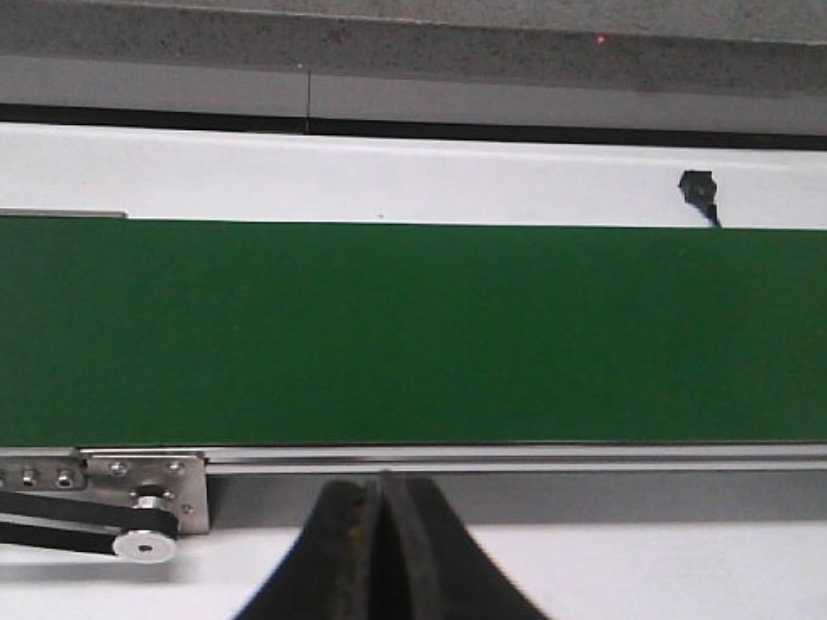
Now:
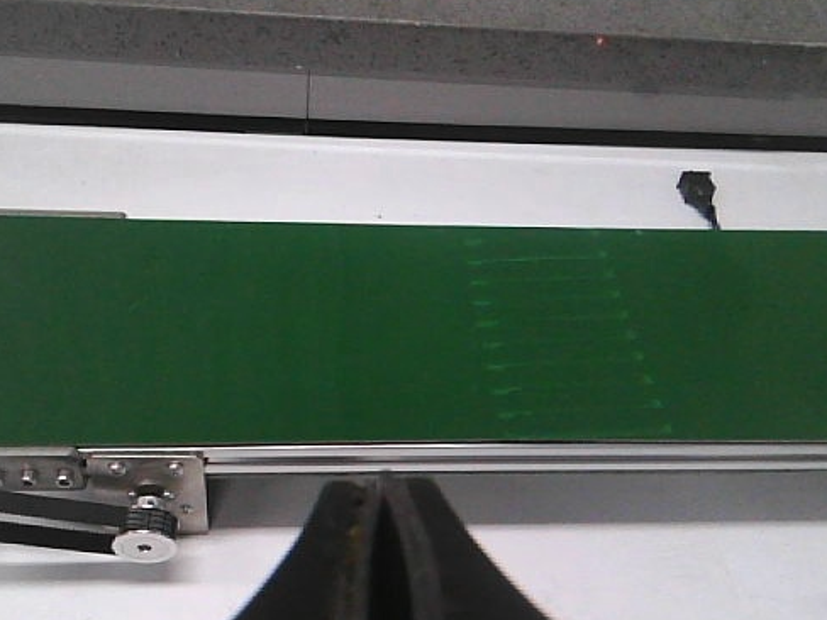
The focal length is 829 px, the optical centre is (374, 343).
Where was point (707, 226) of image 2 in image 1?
[708, 224]
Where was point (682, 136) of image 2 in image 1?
[683, 135]
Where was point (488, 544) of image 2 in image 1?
[489, 544]
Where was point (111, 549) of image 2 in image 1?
[111, 550]
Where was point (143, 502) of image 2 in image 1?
[143, 502]
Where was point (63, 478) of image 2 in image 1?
[64, 478]
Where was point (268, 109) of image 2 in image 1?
[269, 108]
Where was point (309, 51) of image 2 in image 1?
[309, 50]
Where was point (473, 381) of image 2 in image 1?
[474, 382]
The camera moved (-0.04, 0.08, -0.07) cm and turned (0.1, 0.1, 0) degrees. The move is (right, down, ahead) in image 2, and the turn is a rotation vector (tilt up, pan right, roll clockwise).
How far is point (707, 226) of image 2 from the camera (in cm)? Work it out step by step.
Same point in image 1: (708, 224)
Lens distortion: small
Without the rotation = (708, 224) rotated by (-0.1, -0.1, 0) degrees = (706, 226)
Parallax in x = 706 - 707 = -1 px, too small to triangulate
Depth ≈ 59.4 cm
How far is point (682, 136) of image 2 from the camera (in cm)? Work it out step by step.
Same point in image 1: (683, 135)
Lens distortion: small
Without the rotation = (683, 135) rotated by (-0.1, -0.1, 0) degrees = (681, 137)
Parallax in x = 681 - 682 = -1 px, too small to triangulate
Depth ≈ 65.8 cm
